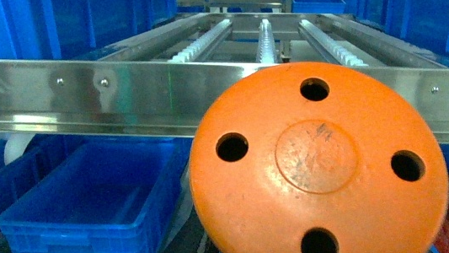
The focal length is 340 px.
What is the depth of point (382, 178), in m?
0.064
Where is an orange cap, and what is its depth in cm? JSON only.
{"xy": [317, 186], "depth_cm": 6.3}
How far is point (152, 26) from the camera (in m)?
0.845
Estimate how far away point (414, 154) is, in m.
0.065
